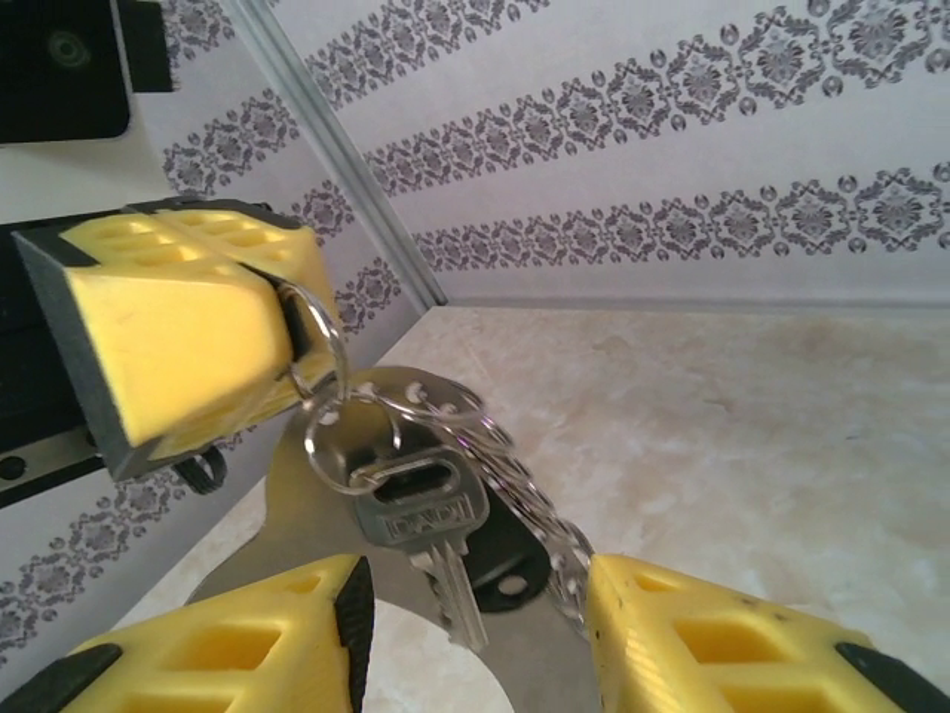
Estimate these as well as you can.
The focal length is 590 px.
What depth does the camera see the small silver key @ 431,504 at? Answer in cm. 11.6 cm
How far should the hand move laterally to line up with the small silver key @ 431,504? Answer in cm. left by 0.9 cm
